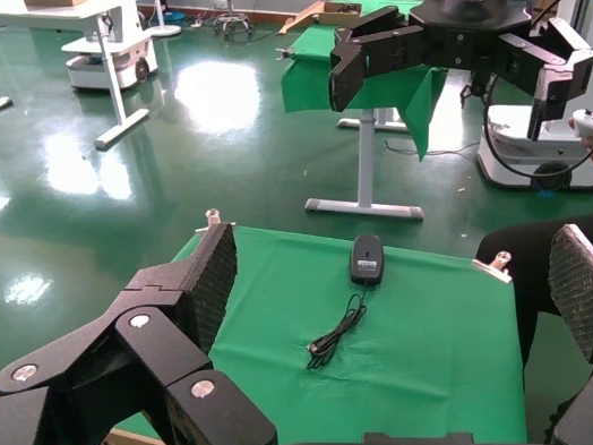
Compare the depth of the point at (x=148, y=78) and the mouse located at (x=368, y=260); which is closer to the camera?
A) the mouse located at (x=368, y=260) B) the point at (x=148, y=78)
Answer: A)
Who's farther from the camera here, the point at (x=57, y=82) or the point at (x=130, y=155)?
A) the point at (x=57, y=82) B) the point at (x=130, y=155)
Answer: A)
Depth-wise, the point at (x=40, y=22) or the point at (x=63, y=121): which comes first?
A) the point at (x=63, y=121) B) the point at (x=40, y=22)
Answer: B)
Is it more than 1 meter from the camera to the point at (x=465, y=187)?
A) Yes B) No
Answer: A)
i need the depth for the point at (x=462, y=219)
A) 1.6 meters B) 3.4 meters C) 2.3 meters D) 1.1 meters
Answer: C)
